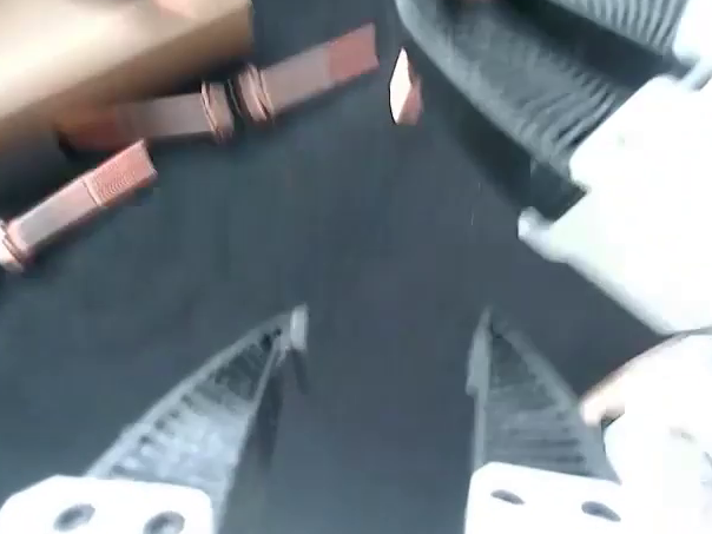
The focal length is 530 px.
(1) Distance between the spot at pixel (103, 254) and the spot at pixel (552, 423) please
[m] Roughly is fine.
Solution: Estimated: 0.21 meters.
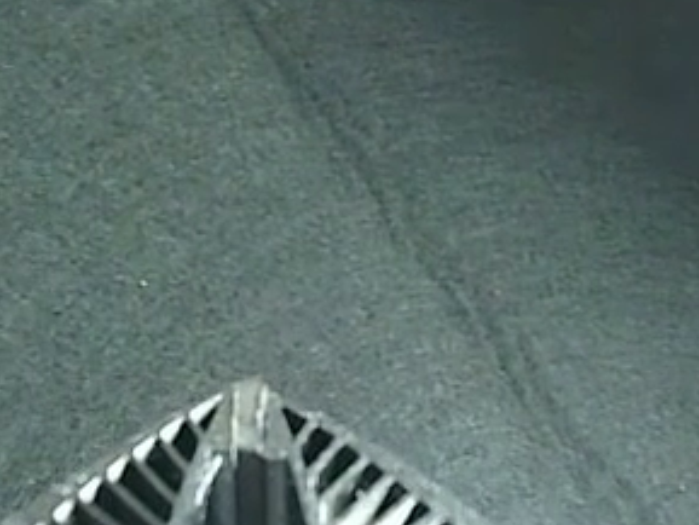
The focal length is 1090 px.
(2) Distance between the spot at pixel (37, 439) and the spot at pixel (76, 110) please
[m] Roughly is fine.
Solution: Estimated: 0.09 meters.
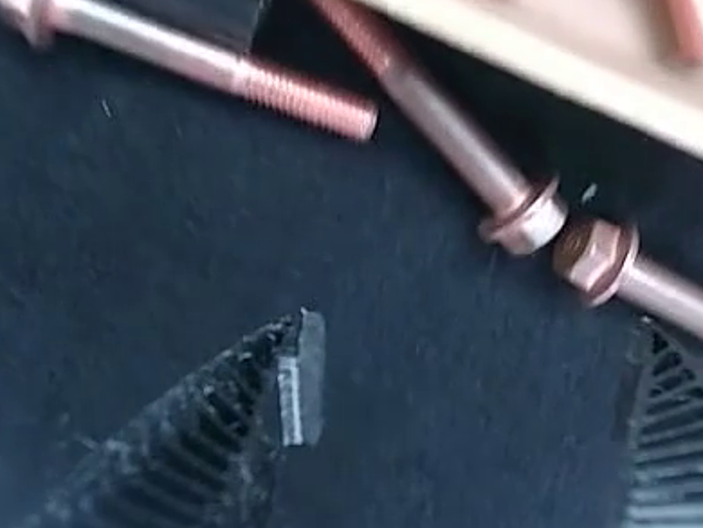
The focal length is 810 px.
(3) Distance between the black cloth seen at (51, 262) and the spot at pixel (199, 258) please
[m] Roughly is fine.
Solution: Estimated: 0.03 meters.
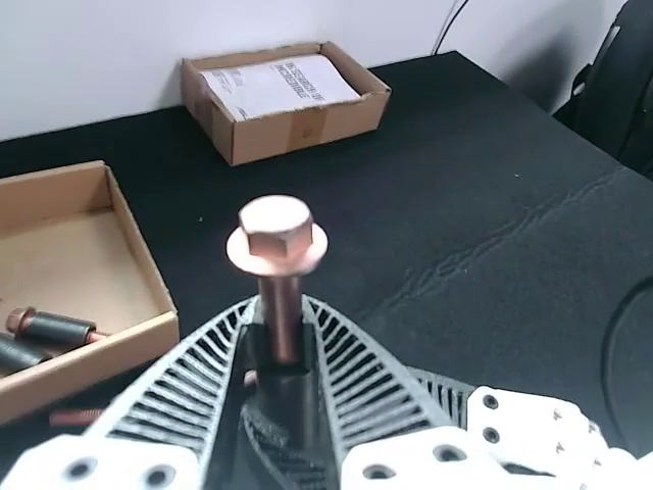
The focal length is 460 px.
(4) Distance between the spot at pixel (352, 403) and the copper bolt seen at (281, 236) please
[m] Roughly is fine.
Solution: Estimated: 0.04 meters.
